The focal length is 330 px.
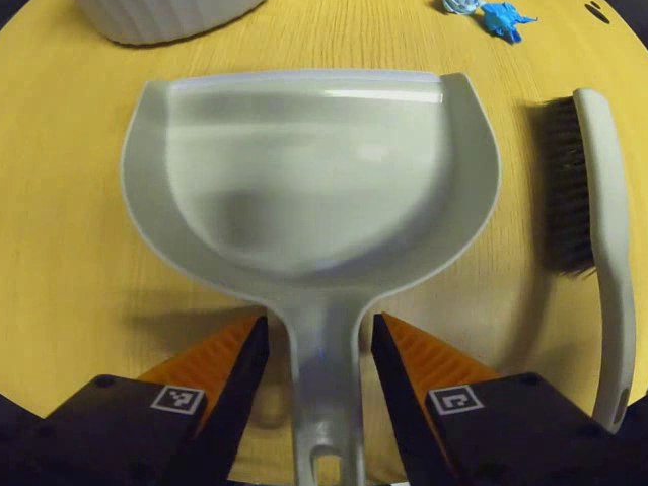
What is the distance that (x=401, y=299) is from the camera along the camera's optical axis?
0.168m

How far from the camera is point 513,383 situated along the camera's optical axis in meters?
0.081

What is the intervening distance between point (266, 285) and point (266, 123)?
10.1 cm

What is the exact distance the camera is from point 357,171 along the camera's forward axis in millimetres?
170

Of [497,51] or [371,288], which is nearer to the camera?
[371,288]

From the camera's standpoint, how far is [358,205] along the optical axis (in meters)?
0.168

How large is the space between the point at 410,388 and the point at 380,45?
241 mm

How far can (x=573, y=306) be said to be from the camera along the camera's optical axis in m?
0.173

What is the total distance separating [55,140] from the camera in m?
0.169

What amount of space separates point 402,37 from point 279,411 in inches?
11.83

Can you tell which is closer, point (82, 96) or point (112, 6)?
point (112, 6)

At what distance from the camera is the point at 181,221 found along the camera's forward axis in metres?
0.158

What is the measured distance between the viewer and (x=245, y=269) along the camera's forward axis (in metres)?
0.157

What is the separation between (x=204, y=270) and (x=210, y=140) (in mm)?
85

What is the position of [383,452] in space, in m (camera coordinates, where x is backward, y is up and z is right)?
(-0.155, -0.145, 0.036)

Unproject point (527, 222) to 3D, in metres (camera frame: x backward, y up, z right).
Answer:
(-0.179, 0.011, 0.131)

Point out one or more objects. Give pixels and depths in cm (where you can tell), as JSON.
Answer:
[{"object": "wooden desktop", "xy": [22, 172]}, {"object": "white brush", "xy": [595, 183]}, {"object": "white dustpan", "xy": [316, 172], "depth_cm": 16.9}]

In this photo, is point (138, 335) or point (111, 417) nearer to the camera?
point (111, 417)
